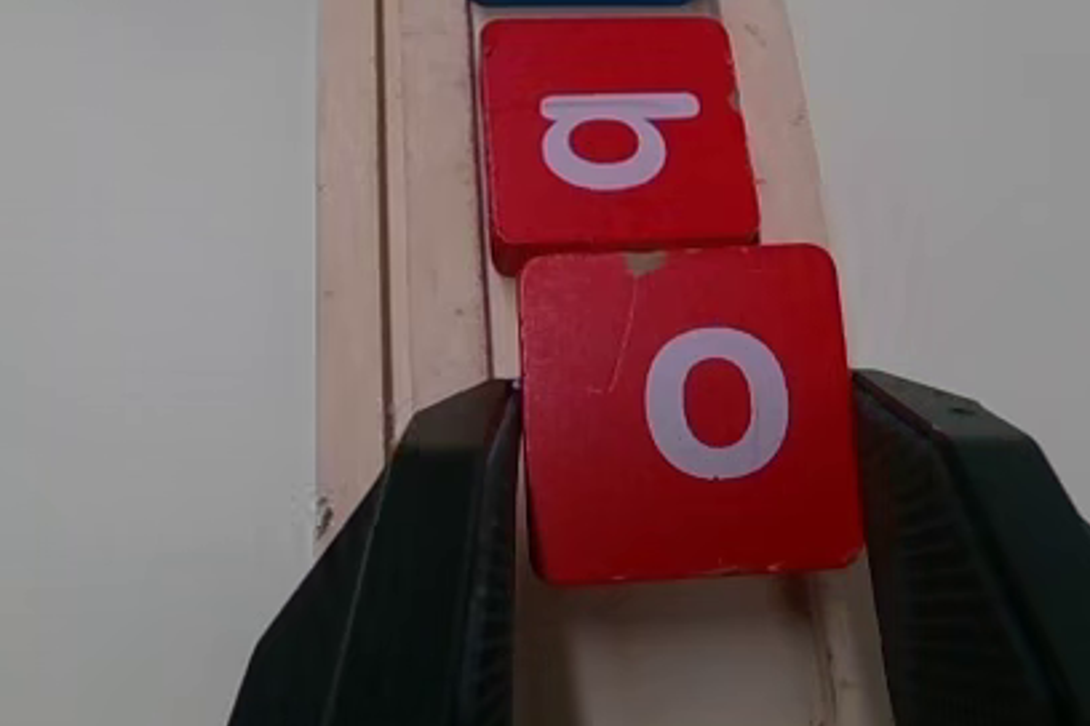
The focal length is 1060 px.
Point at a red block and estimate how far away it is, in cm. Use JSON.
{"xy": [687, 380], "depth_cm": 9.6}
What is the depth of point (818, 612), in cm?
11.0
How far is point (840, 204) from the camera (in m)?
0.140
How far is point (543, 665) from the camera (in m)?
0.106
